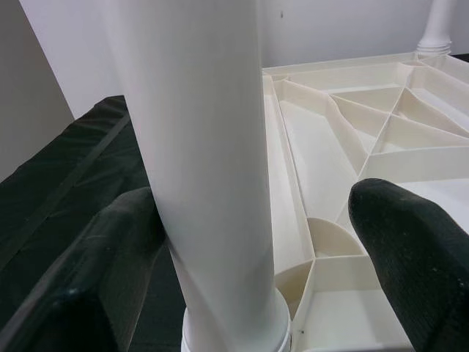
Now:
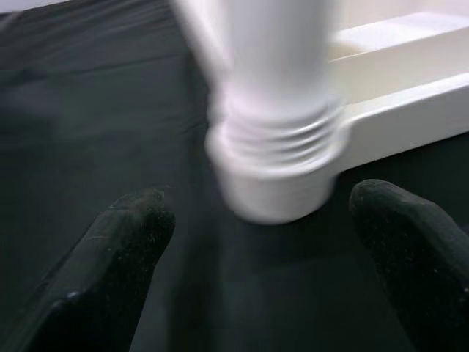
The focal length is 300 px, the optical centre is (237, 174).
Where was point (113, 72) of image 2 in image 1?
hidden
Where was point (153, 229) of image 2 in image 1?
on the gripper
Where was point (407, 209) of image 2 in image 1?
on the gripper
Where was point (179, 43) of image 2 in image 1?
hidden
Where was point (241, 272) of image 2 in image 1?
out of view
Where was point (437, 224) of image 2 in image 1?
on the gripper
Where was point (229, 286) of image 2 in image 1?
out of view
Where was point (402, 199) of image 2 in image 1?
on the gripper
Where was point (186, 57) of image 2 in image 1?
hidden
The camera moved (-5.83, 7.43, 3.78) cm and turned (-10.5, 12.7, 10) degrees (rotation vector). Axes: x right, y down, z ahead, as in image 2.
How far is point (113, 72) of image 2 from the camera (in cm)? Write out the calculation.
Match in image 1: hidden, so can't triangulate
Estimated depth ≈ 28.7 cm
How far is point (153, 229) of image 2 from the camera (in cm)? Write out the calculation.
Match in image 1: it moves with the camera, so can't triangulate
Estimated depth ≈ 8.4 cm
